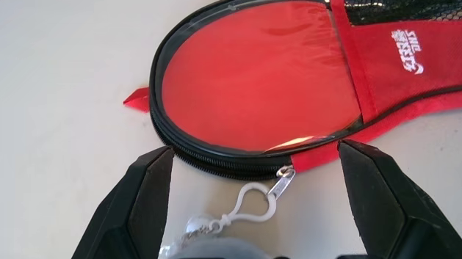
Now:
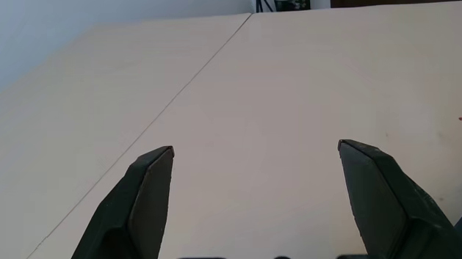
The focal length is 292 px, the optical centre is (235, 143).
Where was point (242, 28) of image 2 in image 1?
out of view
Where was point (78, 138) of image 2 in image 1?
out of view
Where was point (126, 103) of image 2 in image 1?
out of view
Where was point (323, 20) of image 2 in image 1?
out of view
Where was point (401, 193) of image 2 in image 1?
on the gripper
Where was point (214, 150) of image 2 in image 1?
out of view
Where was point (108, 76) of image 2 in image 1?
out of view
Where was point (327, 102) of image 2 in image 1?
out of view
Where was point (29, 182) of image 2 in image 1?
out of view
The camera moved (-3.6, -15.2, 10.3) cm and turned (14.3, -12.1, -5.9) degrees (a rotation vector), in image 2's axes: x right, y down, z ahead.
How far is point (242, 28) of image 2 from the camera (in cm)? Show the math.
Match in image 1: out of view, so can't triangulate
Estimated depth ≈ 59.6 cm
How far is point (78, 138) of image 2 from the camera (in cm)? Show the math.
Match in image 1: out of view, so can't triangulate
Estimated depth ≈ 46.1 cm
